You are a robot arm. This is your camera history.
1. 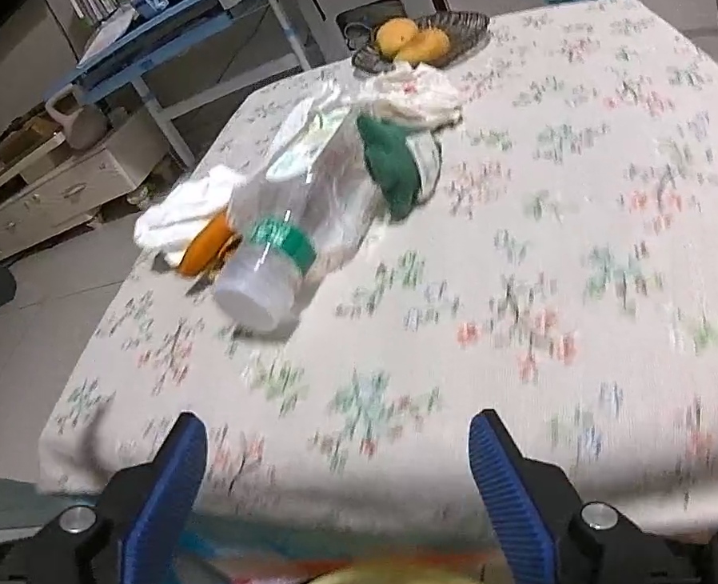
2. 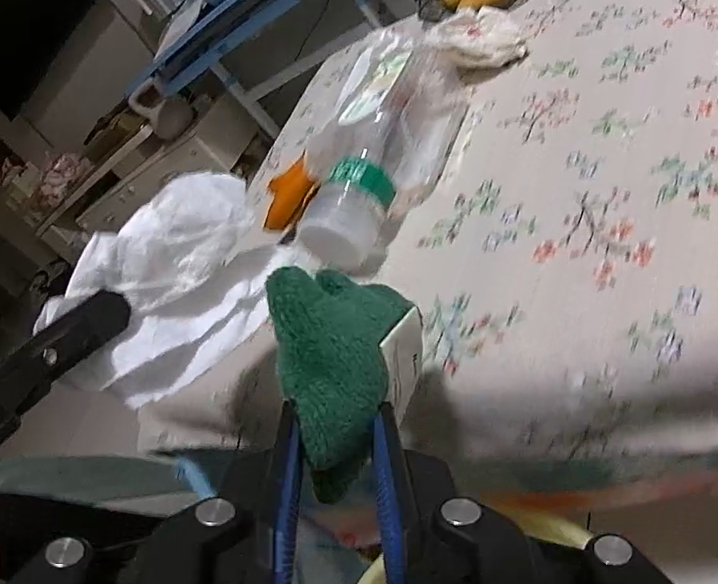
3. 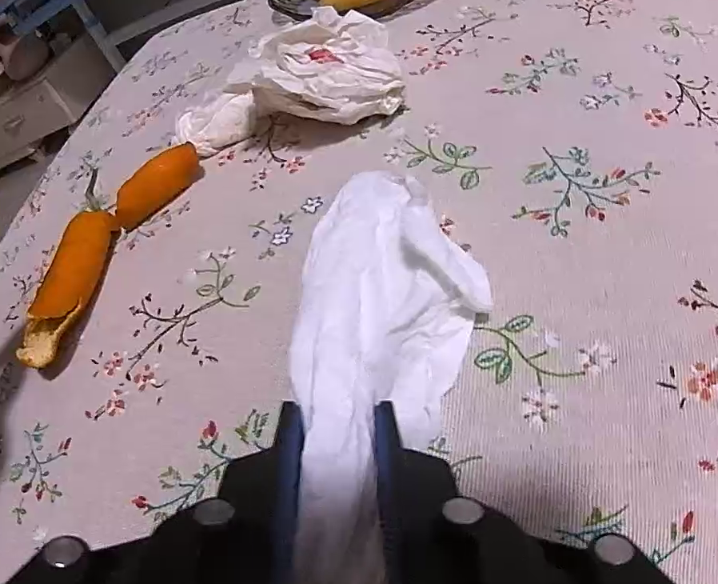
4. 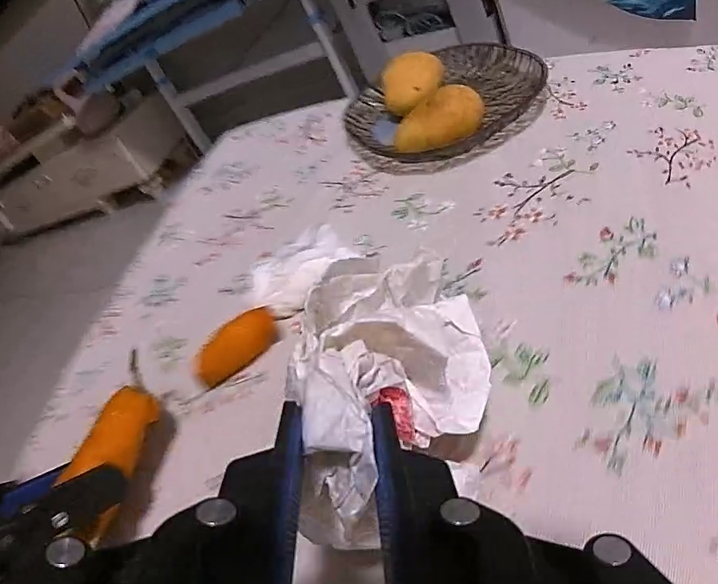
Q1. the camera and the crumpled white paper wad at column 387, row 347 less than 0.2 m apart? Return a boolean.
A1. true

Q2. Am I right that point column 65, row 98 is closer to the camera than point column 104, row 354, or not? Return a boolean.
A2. false

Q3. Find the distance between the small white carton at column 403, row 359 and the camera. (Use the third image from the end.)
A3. 0.139 m

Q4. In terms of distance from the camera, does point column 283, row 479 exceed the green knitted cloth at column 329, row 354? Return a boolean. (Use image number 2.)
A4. false

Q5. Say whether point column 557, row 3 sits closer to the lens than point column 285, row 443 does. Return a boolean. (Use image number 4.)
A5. false

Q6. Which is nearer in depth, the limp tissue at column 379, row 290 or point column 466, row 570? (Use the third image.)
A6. point column 466, row 570

